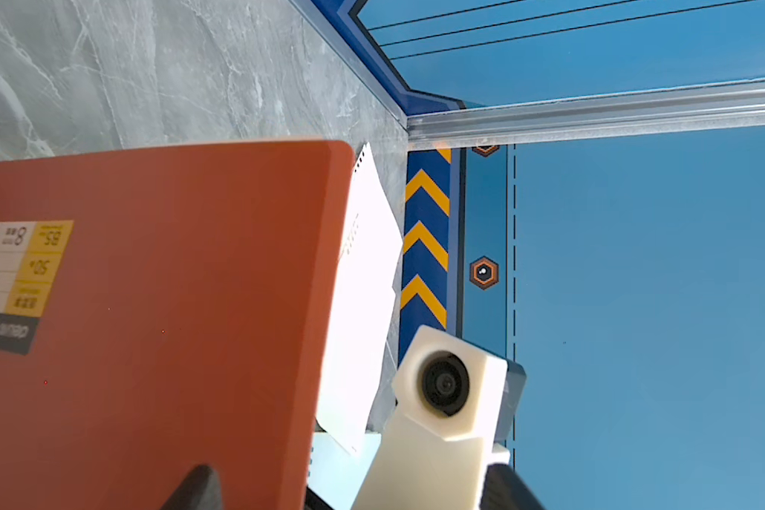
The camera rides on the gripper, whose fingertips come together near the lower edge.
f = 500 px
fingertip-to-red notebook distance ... 9.0 centimetres
